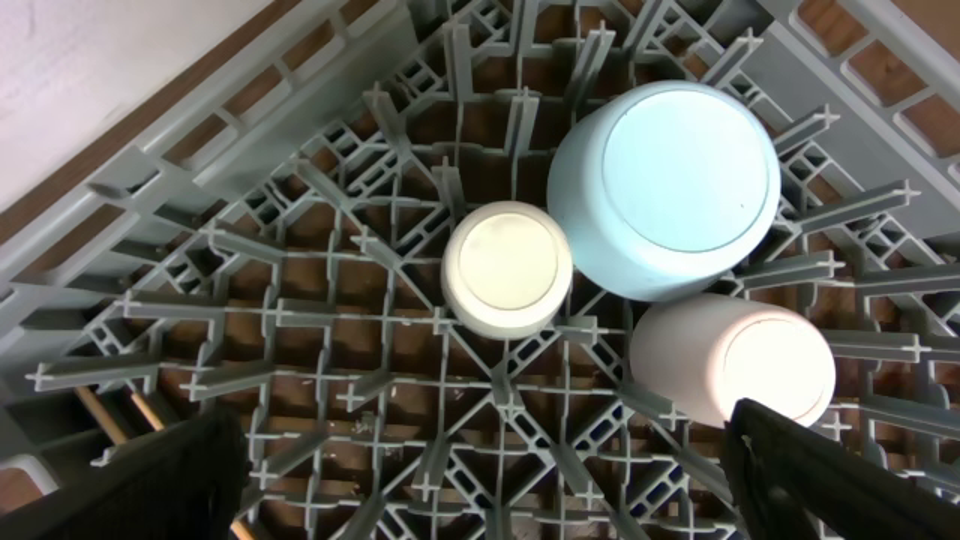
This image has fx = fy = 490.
Determine if the white cup seen at <725, 350> is positioned left of the end effector. Return JSON.
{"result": false}
How much should the hand move in the plane perpendicular to the gripper's axis to point right at the small pale blue bowl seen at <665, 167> in millimetres? Roughly is fine. Return JSON. Positive means right and up.
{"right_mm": 90, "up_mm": 19}
Would the small pale blue bowl remain out ahead of the end effector after it moves 100 mm forward? Return JSON.
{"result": true}
Along the tool's pointing axis, how far past the tip is the white cup seen at <725, 350> in millimetres? Roughly is fine. Return JSON.
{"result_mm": 113}
